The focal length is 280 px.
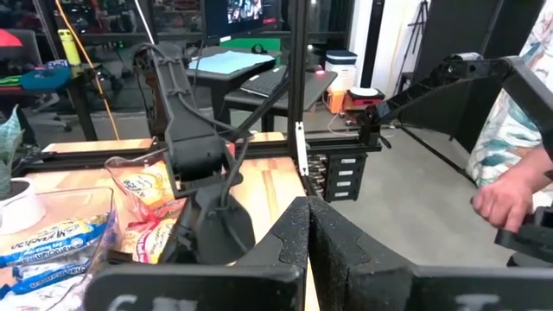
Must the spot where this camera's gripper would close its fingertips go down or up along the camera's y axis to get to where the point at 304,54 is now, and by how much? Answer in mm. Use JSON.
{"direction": "up", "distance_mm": 278}

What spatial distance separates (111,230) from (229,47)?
1382 mm

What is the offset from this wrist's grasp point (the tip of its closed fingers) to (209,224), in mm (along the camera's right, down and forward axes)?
(-81, 48, 175)

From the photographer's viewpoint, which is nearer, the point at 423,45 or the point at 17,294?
the point at 17,294

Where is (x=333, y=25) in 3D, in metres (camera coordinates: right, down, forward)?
(0.671, -1.649, 3.455)

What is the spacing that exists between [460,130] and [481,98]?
43.1cm

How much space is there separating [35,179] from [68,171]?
72 mm

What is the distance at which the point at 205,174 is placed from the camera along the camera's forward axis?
1.152 ft

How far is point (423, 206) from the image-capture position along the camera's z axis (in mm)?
1989

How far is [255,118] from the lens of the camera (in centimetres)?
78.5

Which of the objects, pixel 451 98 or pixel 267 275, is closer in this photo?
pixel 267 275

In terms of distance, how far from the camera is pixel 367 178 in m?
2.279

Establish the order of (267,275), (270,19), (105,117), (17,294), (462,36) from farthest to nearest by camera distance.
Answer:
1. (105,117)
2. (462,36)
3. (270,19)
4. (17,294)
5. (267,275)

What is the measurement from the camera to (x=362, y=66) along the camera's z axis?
10.353 ft

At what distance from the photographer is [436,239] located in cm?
170.1

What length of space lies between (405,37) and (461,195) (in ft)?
6.416

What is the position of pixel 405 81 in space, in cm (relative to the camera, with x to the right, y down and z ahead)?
(146.9, -88.9, 322.6)

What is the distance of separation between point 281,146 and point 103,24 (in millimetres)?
3693

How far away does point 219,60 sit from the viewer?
4.347ft

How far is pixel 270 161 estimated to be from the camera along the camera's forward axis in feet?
2.719

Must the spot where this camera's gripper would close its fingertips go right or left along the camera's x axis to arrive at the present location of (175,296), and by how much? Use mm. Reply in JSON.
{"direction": "left", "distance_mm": 24}

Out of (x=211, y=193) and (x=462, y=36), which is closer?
(x=211, y=193)

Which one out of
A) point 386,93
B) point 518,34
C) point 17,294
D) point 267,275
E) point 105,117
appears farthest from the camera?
point 386,93

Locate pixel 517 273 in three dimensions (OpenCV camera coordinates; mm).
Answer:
(30, 14, 35)

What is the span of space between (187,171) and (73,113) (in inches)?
142.12

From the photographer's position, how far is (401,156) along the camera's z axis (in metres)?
2.625

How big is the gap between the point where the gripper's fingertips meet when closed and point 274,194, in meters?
0.585
